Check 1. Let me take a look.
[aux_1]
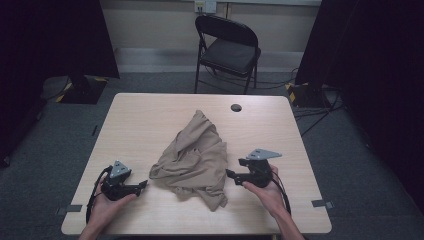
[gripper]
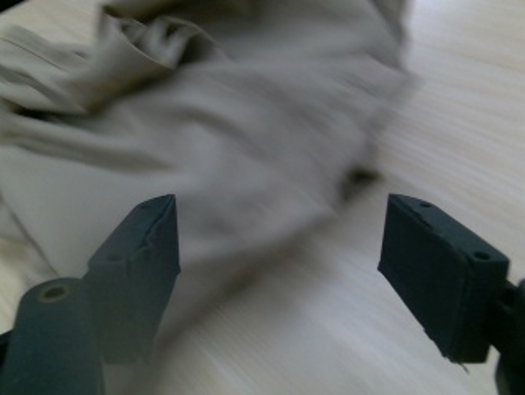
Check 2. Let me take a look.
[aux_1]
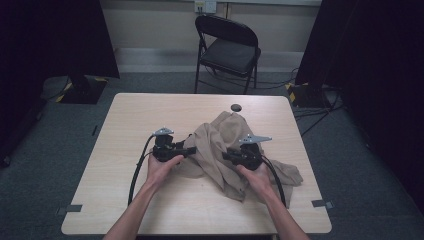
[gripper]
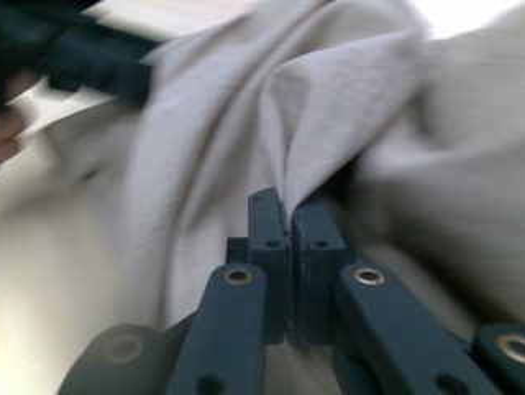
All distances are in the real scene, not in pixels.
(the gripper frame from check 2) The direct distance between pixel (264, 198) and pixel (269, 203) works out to 0.6 centimeters.
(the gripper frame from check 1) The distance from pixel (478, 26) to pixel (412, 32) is 4.7 centimeters.
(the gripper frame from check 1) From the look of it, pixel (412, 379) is 14.5 centimeters from the camera.
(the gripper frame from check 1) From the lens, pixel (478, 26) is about 27.6 centimeters away.
